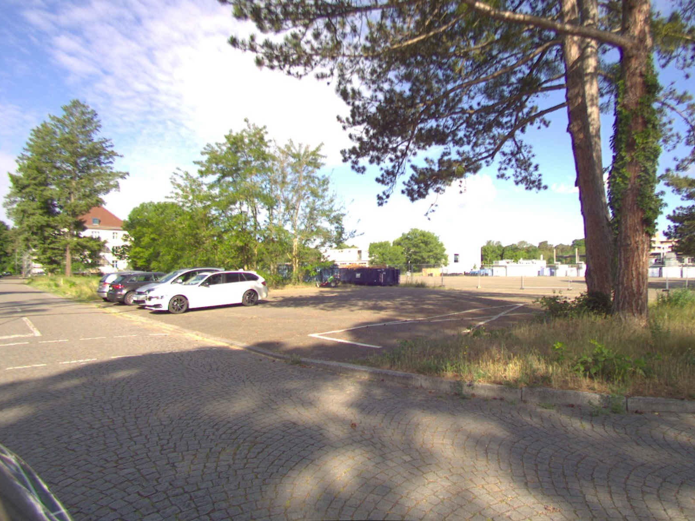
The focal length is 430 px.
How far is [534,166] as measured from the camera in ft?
51.4

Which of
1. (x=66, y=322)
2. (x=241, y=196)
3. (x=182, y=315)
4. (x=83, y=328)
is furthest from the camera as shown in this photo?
(x=241, y=196)

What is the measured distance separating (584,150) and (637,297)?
357 cm

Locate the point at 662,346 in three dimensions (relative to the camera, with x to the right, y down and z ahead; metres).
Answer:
(5.04, 1.34, 6.73)

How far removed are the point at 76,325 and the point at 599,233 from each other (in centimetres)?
1402

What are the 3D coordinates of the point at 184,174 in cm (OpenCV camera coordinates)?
(-971, -499, 2642)

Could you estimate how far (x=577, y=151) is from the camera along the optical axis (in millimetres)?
10248

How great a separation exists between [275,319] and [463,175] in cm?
700

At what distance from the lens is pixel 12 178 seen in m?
70.4

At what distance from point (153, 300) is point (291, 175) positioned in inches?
568

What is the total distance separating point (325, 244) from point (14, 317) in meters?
18.3

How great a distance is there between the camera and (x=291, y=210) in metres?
32.2

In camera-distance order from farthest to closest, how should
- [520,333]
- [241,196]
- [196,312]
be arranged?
[241,196] → [196,312] → [520,333]

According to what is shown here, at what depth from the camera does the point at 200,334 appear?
35.3ft

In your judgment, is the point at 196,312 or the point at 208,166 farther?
the point at 208,166

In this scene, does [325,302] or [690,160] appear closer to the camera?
[690,160]

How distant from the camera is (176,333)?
11.4 metres

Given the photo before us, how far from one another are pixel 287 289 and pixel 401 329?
62.0ft

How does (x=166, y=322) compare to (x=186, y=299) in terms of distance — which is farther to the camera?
(x=186, y=299)

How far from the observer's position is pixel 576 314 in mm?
9747

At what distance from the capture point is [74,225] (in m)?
75.7

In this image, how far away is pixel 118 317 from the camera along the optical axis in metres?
15.7

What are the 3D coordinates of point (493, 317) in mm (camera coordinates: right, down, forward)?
(4073, 1556, 11937)
